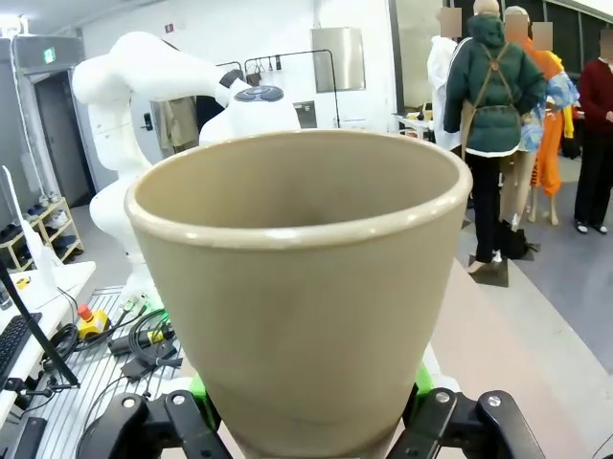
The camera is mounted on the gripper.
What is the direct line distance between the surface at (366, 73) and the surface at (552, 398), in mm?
3809 mm
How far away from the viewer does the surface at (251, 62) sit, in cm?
338.7 cm
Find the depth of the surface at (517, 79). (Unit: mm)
1479 mm
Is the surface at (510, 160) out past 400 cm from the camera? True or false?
false
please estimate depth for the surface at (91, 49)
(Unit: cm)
310.1 cm
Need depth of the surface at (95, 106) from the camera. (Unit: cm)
63.8 cm
